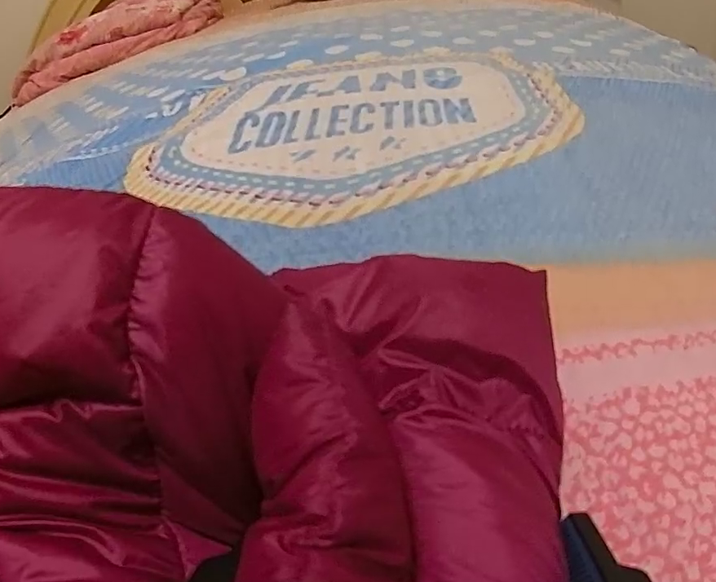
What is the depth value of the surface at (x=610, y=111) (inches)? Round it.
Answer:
13 inches
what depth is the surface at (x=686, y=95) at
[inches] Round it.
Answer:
14 inches
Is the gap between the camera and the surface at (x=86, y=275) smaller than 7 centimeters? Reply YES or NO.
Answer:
NO
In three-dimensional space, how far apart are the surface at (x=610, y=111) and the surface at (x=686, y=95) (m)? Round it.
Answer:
0.12 meters
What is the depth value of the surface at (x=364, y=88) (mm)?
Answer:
411 millimeters
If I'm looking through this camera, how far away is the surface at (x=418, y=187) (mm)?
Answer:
259 millimeters
